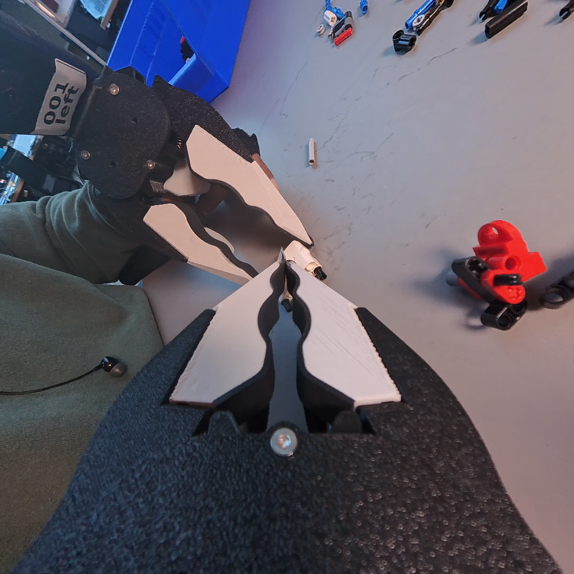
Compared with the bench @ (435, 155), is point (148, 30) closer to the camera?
No
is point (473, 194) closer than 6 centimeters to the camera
No
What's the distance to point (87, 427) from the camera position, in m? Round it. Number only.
0.17
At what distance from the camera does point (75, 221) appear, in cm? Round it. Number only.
28
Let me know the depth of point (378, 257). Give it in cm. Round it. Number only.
14
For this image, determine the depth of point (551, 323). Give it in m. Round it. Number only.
0.09
